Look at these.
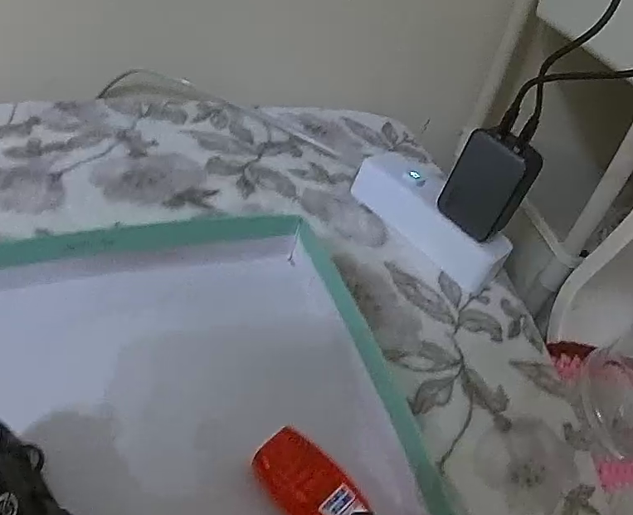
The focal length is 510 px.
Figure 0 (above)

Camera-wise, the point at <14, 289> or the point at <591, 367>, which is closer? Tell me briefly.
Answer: The point at <14, 289>, I think.
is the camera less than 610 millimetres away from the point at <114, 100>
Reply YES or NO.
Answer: YES
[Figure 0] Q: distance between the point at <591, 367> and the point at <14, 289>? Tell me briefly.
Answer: Straight line: 365 millimetres.
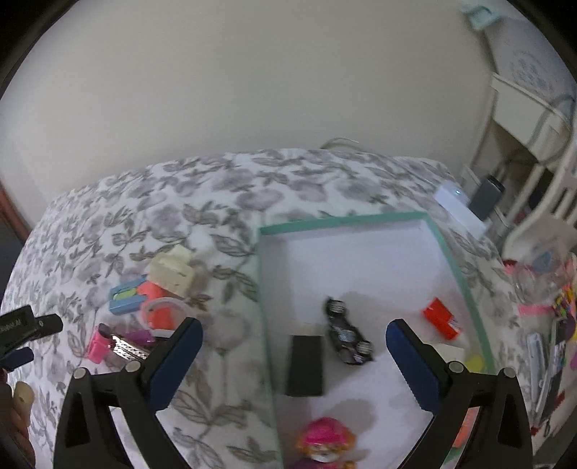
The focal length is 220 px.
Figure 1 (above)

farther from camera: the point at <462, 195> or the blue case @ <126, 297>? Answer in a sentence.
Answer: The point at <462, 195> is farther.
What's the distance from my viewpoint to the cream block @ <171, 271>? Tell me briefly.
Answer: 216 millimetres, roughly.
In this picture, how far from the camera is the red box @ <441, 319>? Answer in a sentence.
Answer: It's about 186 millimetres away.
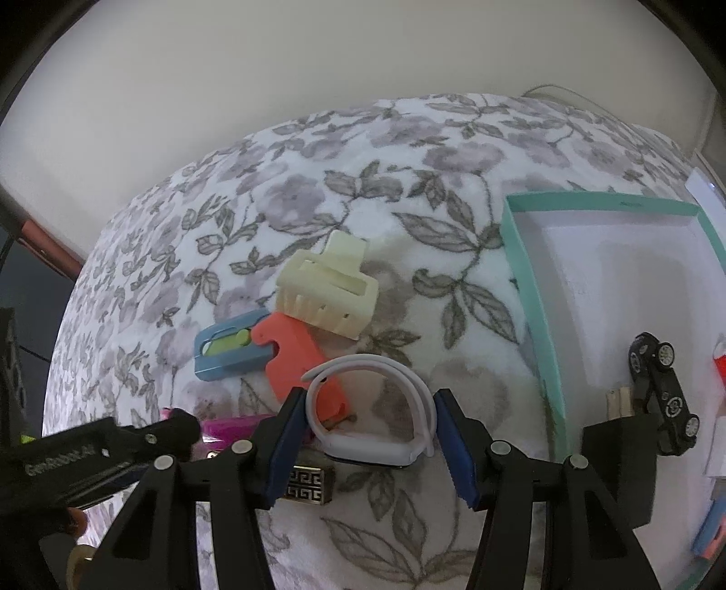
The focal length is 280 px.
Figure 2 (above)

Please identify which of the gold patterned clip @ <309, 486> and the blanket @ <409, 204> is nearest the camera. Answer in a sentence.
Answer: The gold patterned clip is closest.
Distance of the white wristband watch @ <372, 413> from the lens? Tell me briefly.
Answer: About 141 millimetres from the camera.
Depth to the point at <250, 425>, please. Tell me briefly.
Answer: About 144 millimetres.
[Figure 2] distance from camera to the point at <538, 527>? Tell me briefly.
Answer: Roughly 92 millimetres.
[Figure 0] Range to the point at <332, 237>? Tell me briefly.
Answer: Around 331 millimetres.
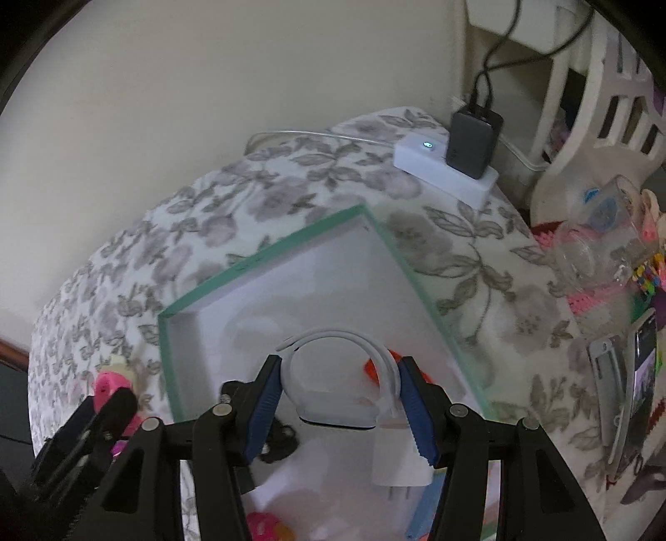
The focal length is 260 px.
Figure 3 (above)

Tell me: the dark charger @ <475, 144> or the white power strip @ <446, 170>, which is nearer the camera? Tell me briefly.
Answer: The dark charger.
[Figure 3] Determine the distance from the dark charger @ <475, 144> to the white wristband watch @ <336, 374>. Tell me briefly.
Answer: Roughly 231 millimetres in a straight line.
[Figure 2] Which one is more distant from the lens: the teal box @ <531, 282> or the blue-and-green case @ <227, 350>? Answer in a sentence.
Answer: The blue-and-green case is the farther one.
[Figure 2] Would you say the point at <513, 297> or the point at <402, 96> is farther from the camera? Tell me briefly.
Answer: Looks like the point at <402, 96>.
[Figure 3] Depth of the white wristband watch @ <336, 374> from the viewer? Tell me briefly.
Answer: 191 millimetres or so.
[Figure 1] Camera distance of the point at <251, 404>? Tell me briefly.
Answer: Somewhere near 170 millimetres.
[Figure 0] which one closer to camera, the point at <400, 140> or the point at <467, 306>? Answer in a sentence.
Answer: The point at <467, 306> is closer.
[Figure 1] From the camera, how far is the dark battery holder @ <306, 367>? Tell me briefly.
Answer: About 154 millimetres.
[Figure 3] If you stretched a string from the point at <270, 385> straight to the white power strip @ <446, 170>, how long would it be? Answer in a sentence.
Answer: My estimate is 249 millimetres.
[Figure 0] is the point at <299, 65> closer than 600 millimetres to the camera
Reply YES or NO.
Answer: YES
